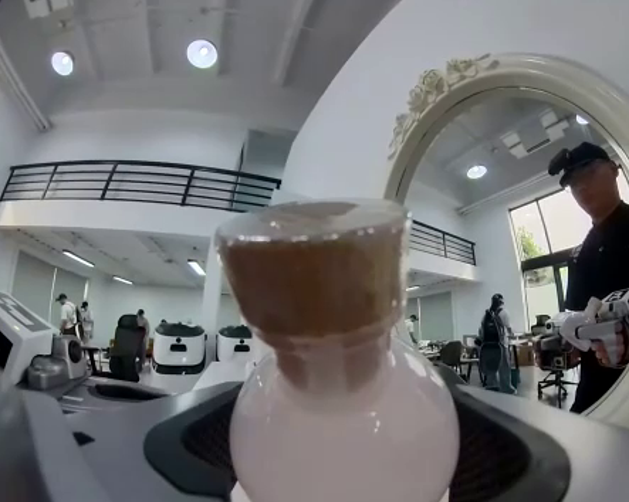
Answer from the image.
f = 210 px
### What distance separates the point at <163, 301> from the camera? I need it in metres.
5.01 m.

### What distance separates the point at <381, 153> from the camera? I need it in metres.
0.53 m.

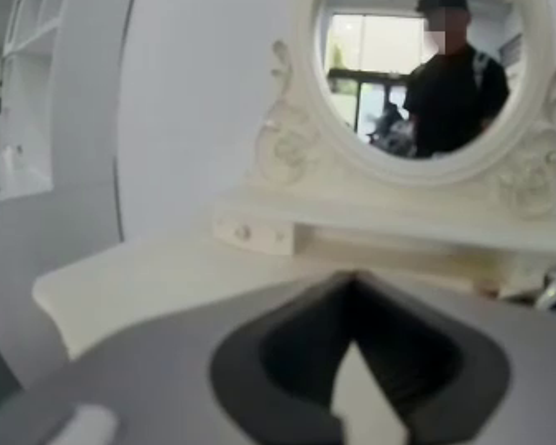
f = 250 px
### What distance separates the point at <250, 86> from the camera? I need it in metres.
0.51 m.

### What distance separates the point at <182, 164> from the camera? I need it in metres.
0.69 m.

